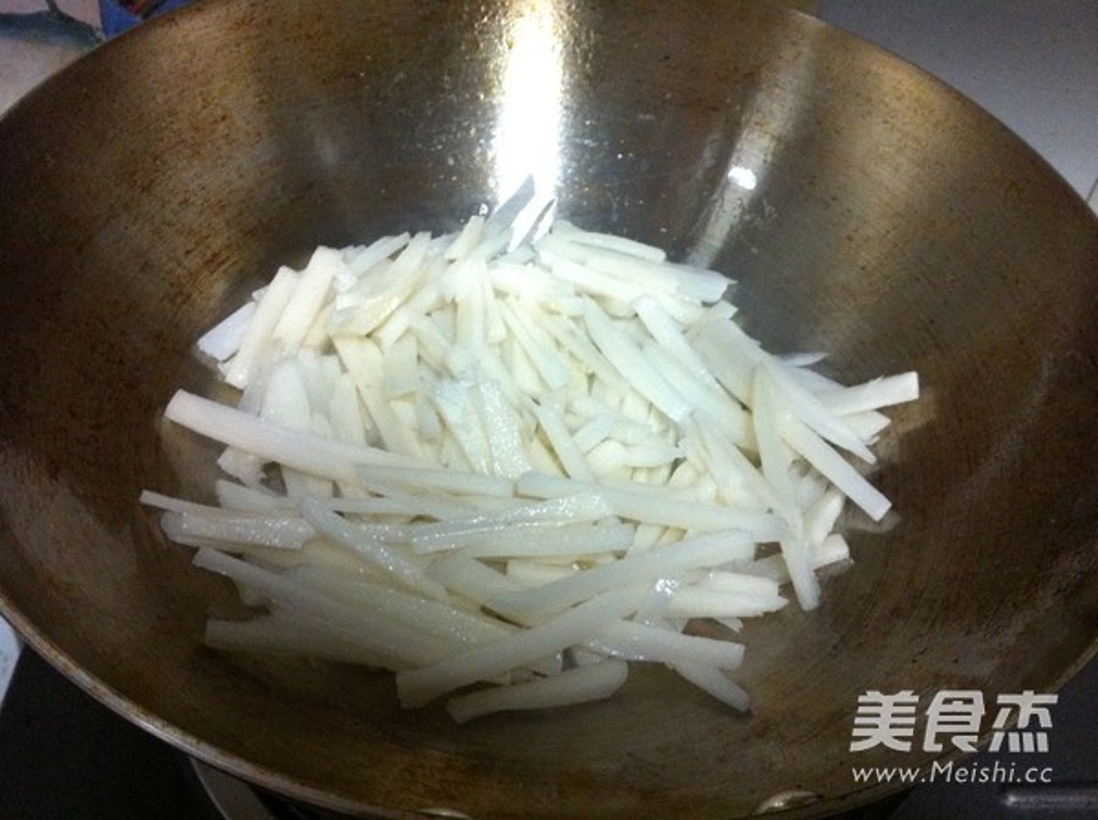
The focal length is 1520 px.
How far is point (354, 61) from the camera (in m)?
0.407
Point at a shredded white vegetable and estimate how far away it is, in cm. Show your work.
Location: (515, 465)
Opposite edges: (147, 493), (888, 504)
Span in pixels = √((888 − 147)² + (504 − 493)²) = 741 px
True span ≈ 18.0 cm
Depth = focal length × true span / span in pixels = 1520 × 18.0 / 741 = 36.9 cm
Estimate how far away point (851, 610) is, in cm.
35.0
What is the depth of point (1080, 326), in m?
0.348
